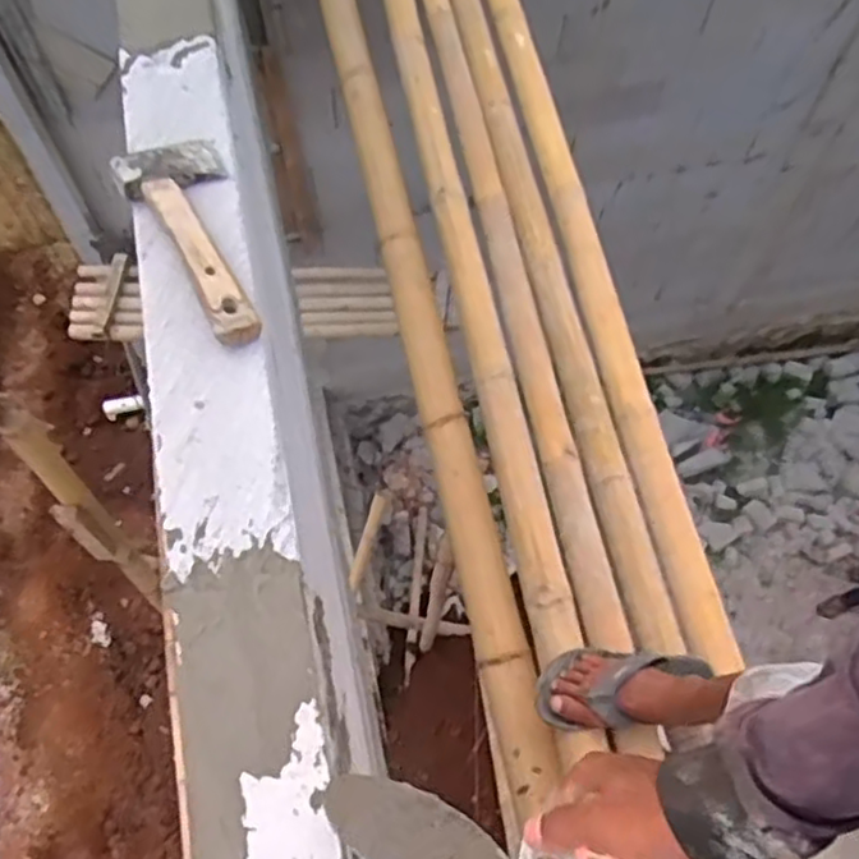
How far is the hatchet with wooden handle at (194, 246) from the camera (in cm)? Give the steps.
Opposite edges: (154, 148), (252, 342)
Real size ≈ 19.5 cm
Size in pixels = √((252 − 154)² + (342 − 148)²) = 217 px
Focal length ≈ 840 px
Depth = focal length × real size ÷ size in pixels = 840 × 19.5 ÷ 217 = 75.5 cm
